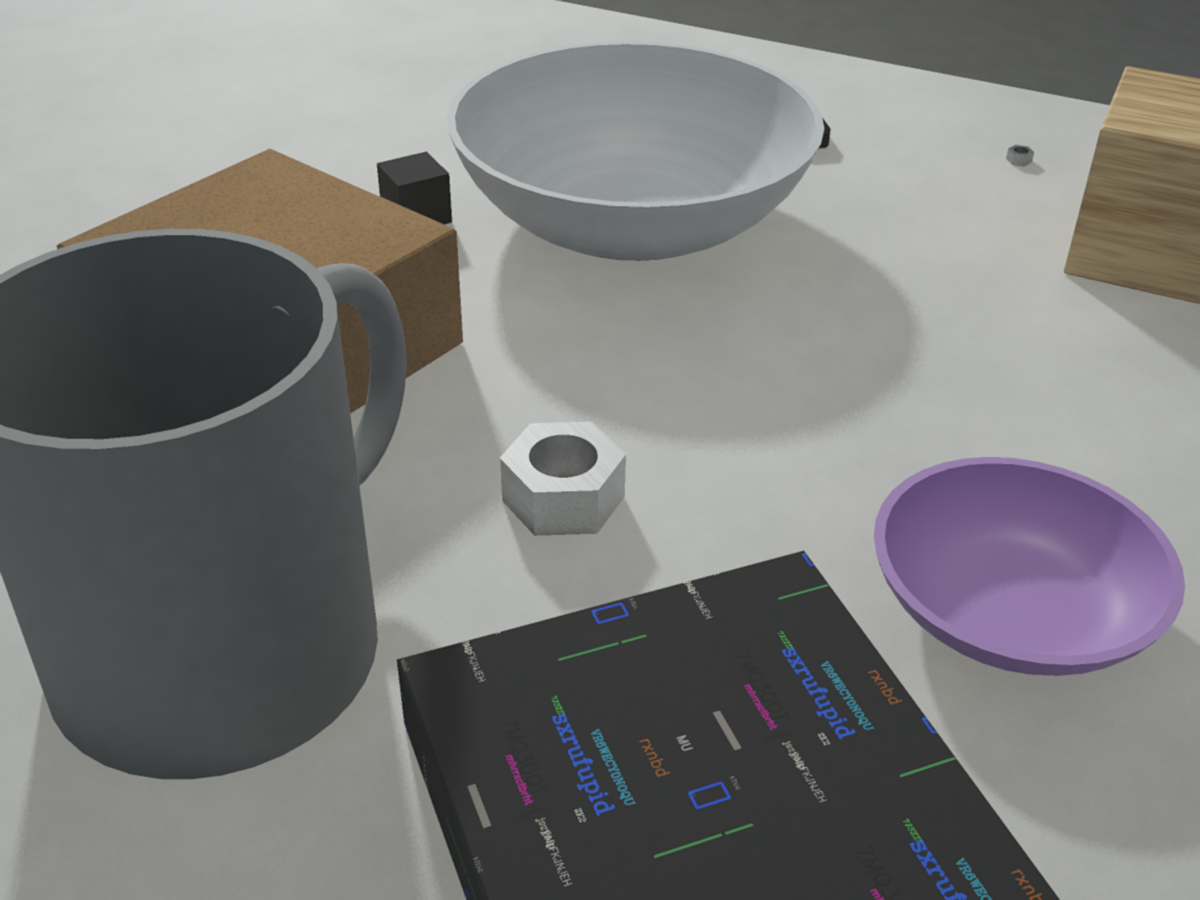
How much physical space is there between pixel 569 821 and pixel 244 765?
0.293 feet

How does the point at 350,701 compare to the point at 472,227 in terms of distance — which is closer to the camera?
the point at 350,701

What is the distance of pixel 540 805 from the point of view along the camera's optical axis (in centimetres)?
29.8

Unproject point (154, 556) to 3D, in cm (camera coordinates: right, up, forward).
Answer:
(-9.3, -2.2, 28.8)

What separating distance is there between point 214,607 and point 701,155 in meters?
0.337

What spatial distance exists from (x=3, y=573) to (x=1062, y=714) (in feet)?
0.851

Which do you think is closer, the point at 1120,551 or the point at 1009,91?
the point at 1120,551

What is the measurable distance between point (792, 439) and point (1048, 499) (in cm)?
8.2

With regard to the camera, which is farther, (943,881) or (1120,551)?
(1120,551)

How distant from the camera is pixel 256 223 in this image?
0.452 metres

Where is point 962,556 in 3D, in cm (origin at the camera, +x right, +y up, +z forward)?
(10.3, -3.0, 39.2)

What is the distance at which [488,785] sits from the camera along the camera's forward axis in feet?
0.991

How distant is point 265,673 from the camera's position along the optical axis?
32.1 cm

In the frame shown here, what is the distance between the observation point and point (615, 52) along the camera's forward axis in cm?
57.7

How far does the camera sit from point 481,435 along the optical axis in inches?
17.31

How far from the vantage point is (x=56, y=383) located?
1.118ft

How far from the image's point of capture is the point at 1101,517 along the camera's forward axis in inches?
15.34
